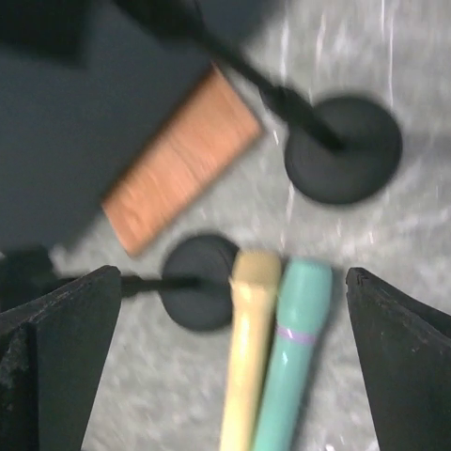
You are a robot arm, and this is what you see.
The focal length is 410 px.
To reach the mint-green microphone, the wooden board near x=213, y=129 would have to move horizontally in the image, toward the right.
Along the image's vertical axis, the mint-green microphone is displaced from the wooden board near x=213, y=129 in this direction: down.
